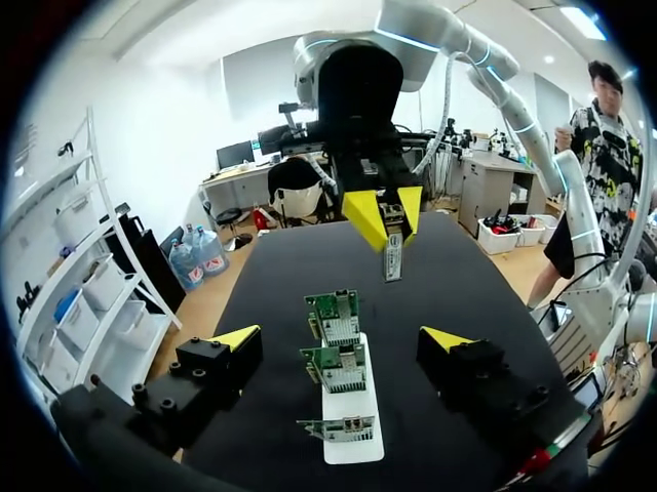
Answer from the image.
The distance separating the surface at (166, 156) and the surface at (363, 172) is roughly 8.5 feet.
The range from the camera to the surface at (166, 156) is 5.3 feet.
The camera sees the surface at (485, 294) at a depth of 1.3 feet.
In this image, the depth of the surface at (518, 274) is roughly 4.3 feet.
